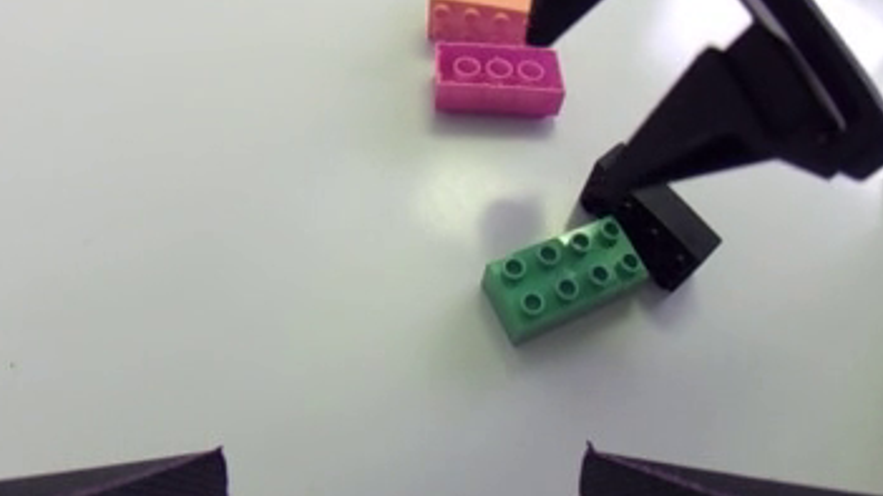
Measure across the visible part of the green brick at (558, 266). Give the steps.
Actual size: about 3.3 cm
Opposite edges: (547, 240), (580, 316)
Size in pixels = sqrt((580 - 547)^2 + (316 - 240)^2) = 83 px
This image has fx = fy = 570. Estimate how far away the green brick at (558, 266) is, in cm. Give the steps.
Distance from the camera = focal length * actual size / size in pixels = 570 * 3.3 / 83 = 22.7 cm
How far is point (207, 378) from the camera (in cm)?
22.9
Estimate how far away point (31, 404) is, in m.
0.224
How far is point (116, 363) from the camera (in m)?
0.231
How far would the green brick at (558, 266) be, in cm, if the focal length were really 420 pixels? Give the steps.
Distance from the camera = focal length * actual size / size in pixels = 420 * 3.3 / 83 = 16.7 cm
